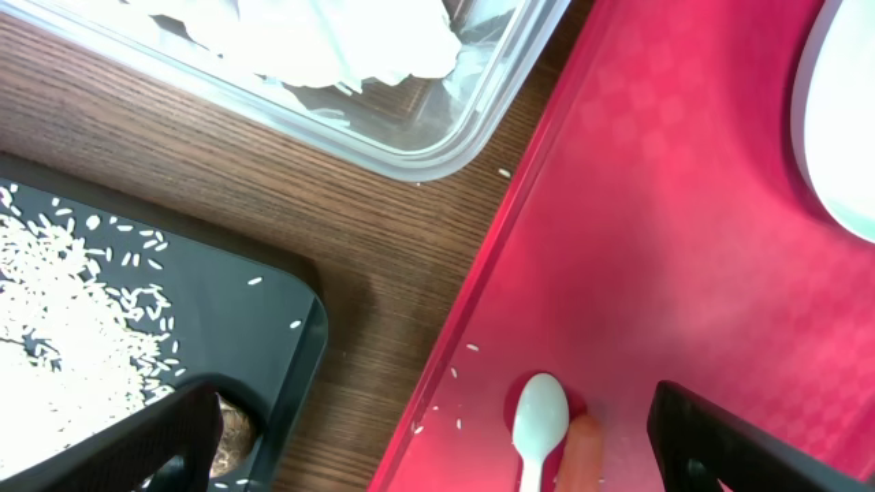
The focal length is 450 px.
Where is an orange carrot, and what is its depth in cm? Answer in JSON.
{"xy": [583, 451], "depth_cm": 25.5}
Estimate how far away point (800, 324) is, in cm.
25.8
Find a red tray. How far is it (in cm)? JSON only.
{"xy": [656, 246], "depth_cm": 23.2}
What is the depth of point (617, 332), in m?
0.244
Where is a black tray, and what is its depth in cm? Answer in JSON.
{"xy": [280, 321], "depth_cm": 21.7}
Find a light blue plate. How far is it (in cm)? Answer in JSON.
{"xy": [845, 123], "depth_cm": 21.4}
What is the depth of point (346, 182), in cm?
20.5
